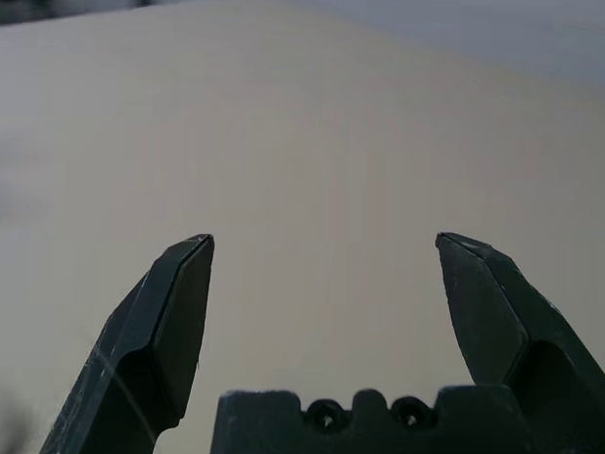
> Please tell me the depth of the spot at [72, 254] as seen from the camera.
28.9 centimetres
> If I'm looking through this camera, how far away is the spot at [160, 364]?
7.9 centimetres
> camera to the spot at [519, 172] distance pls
49.1 centimetres
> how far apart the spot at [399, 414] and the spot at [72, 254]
29.7 centimetres
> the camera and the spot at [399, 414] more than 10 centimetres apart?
No
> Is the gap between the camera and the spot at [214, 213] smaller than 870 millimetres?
Yes
